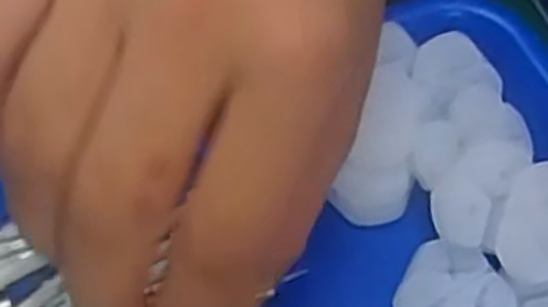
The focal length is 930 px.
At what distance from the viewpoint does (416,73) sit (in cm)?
31.8

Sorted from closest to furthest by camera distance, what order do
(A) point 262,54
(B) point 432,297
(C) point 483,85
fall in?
(A) point 262,54 < (B) point 432,297 < (C) point 483,85

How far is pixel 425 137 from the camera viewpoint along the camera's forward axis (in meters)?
0.305

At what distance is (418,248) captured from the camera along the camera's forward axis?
0.998 feet

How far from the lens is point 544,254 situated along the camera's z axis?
0.290 metres

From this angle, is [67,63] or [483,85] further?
[483,85]

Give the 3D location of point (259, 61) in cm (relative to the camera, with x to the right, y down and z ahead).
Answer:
(-0.3, -2.0, 20.1)

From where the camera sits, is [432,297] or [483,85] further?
[483,85]

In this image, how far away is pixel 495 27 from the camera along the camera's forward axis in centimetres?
33.6

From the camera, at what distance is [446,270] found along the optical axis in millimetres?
298

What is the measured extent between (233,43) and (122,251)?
52 millimetres

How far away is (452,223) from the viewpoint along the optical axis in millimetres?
294

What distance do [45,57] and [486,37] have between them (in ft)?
0.585

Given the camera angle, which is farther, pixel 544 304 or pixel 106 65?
pixel 544 304

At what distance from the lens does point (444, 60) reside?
32.3 cm

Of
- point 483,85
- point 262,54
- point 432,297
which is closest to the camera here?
point 262,54

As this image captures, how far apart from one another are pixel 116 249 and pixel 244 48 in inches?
2.07

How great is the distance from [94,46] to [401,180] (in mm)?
129

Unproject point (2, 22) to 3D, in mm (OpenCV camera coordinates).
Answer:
(-63, -30, 217)

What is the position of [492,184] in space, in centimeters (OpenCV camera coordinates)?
(6.9, 1.0, 29.3)

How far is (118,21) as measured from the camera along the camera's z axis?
20.8 cm

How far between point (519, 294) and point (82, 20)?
0.542 feet

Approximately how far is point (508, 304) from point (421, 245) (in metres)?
0.033
